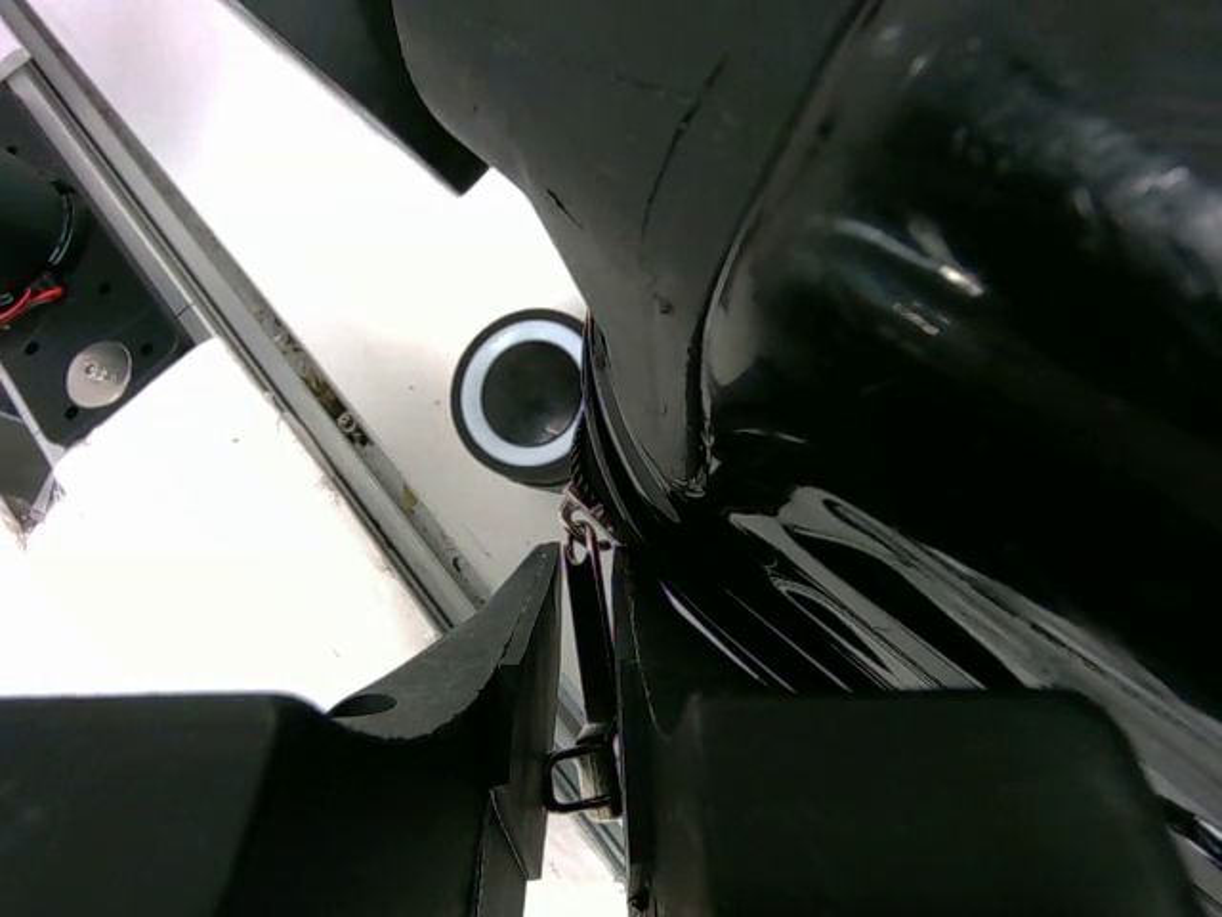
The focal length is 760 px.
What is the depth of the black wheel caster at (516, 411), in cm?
29.8
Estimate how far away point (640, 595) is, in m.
0.115
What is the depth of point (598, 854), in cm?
24.0
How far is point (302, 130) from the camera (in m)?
0.335
